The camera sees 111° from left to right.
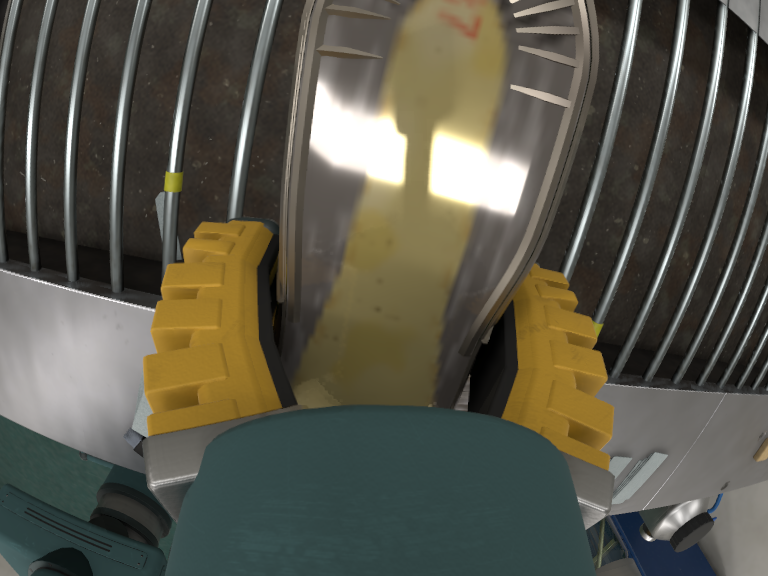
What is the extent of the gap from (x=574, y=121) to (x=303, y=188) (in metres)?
0.055

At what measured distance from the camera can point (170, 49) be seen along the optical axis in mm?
326

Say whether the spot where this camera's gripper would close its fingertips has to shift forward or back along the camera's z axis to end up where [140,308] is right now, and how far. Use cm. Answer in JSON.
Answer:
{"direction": "forward", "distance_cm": 19.1}

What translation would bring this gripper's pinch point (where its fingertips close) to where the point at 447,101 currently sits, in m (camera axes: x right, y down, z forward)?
(0.013, -0.037, -0.051)

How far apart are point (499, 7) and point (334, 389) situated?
92 millimetres

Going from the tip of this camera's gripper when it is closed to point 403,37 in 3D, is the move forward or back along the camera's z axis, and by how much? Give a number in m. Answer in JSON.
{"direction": "back", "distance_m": 0.056}

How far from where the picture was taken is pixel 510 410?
0.235 ft

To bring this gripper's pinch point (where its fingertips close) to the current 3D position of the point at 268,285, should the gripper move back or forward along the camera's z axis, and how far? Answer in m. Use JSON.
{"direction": "back", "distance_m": 0.028}

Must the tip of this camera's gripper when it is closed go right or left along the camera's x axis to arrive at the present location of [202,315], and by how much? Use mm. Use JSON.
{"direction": "left", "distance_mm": 36}

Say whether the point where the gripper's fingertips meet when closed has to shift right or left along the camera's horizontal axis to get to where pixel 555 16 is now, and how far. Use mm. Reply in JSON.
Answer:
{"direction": "right", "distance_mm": 32}

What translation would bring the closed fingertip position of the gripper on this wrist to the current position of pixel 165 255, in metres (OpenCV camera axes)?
(-0.187, -0.030, 0.187)

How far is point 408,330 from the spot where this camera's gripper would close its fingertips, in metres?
0.032

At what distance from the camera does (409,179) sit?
7.5 cm

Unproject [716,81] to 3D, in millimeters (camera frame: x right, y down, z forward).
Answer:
(329, -204, 258)

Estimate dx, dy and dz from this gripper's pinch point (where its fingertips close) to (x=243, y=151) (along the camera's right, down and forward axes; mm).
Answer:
(-106, -106, 160)

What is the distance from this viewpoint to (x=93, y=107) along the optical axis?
33.9 centimetres

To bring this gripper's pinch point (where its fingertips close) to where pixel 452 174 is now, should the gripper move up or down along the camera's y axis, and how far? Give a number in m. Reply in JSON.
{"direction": "up", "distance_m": 0.024}

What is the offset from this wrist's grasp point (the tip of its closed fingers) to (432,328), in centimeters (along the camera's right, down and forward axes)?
(1.2, 0.7, -3.1)

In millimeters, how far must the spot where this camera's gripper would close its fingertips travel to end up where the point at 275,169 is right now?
315

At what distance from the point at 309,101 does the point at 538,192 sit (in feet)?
0.157
